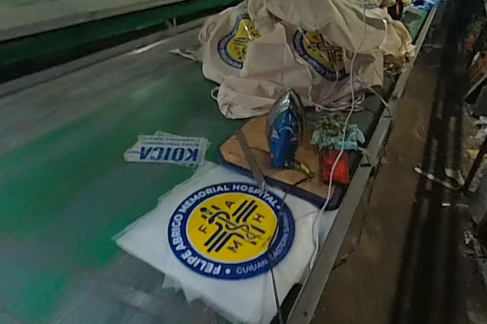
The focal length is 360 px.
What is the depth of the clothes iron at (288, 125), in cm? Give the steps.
Edges: (289, 90), (281, 169)
Actual span across the view ≈ 22.2 cm
Apparent span = sqrt((289 - 281)^2 + (169 - 90)^2) = 79 px
Distance from the camera = focal length * actual span / apparent span = 360 * 22.2 / 79 = 101.2 cm
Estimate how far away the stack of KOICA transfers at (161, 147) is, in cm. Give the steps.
Edges: (125, 150), (205, 156)
Actual span across the view ≈ 24.9 cm
Apparent span = sqrt((205 - 125)^2 + (156 - 150)^2) = 80 px
Distance from the camera = focal length * actual span / apparent span = 360 * 24.9 / 80 = 112.0 cm
